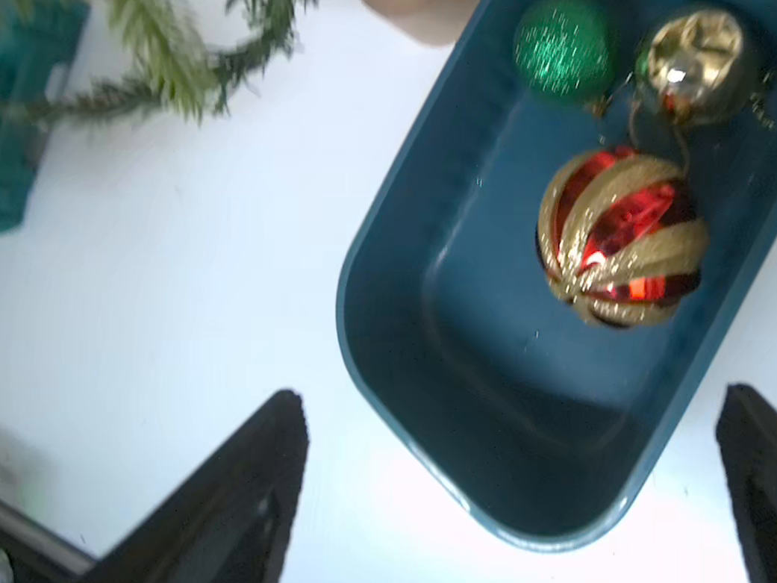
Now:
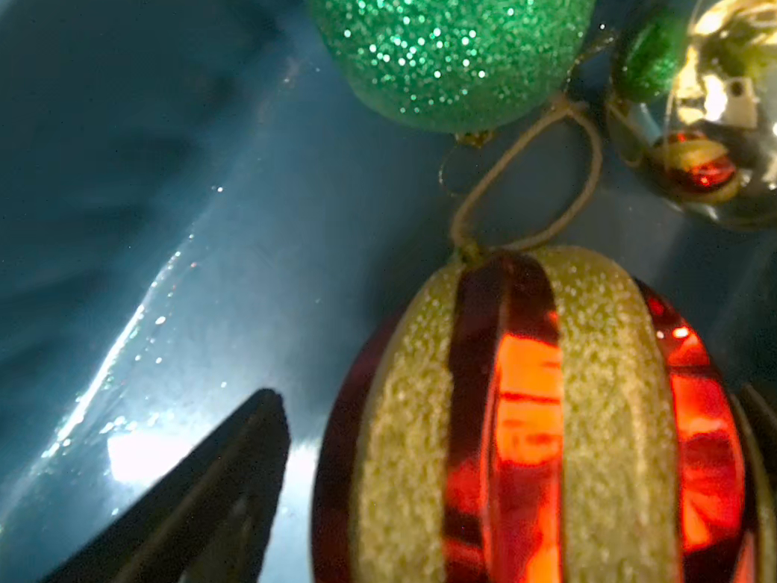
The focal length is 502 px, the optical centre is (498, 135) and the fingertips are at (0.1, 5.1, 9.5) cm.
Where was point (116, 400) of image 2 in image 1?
[470, 220]
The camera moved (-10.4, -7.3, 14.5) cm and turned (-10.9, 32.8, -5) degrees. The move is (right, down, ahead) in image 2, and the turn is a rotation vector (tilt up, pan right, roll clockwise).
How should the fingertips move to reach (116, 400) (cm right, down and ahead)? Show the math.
Match in image 1: (470, 220)
Lens distortion: small
Without the rotation = (470, 220) rotated by (10.9, -32.8, 5) degrees = (131, 111)
Disparity in y = 111 - 400 = -289 px
Pixels from centre = 111 - 135 = -24 px
Depth = (focal length × move down - pixels from centre × move ahead) / disparity = (502 × (-7.3) - (-24) × 14.5) / (-289) = (-3664.6 - (-348)) / (-289) = -3316.6 / (-289) = 11.5 cm
Right of the camera ≈ -8.8 cm
Down from the camera ≈ 5.7 cm
From the fingertips = (right, down, depth) - fingertips = (-8.8, 5.7, 11.5) - (0.1, 5.1, 9.5) = (-8.9, 0.6, 2.0) cm
Between the fingers? no
